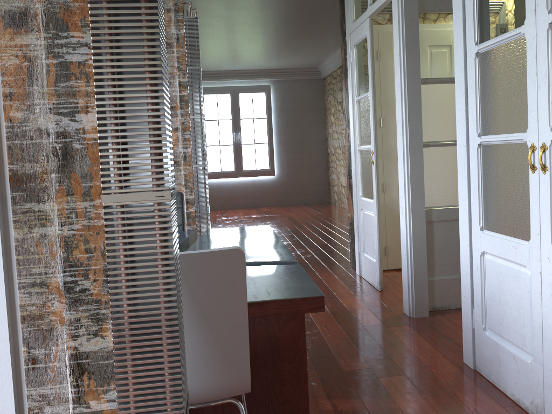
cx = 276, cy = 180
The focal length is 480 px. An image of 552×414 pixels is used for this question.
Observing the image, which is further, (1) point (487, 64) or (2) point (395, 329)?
(2) point (395, 329)

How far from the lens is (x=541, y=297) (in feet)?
6.21

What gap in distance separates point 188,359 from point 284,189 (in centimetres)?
942

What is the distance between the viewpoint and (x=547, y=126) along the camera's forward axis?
1.80m

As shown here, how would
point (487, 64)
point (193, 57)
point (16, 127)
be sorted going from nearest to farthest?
point (16, 127) → point (487, 64) → point (193, 57)

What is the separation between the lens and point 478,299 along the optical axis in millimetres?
2364

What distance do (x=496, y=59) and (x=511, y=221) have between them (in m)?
0.72

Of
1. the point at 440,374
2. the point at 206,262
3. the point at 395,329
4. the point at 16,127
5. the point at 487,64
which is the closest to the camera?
the point at 16,127

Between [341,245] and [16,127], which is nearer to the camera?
[16,127]

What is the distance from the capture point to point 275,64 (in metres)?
9.83

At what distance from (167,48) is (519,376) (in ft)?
10.7

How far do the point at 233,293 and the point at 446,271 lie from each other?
2510mm

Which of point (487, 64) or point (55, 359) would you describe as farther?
point (487, 64)

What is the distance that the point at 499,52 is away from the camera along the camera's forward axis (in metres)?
2.10

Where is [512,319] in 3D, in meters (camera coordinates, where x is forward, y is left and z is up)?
(2.11, -1.05, -0.62)

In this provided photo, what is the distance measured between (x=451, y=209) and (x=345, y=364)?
1.38m

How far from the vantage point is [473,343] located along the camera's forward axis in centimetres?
243

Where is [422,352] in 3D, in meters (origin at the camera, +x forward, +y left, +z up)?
(2.68, -0.82, -0.96)

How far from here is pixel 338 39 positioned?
312 inches

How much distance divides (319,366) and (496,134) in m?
1.49

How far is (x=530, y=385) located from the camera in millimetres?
1996

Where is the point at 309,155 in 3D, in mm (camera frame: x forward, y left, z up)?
(10702, -743, 556)

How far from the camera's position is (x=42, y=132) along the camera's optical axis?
0.80 metres
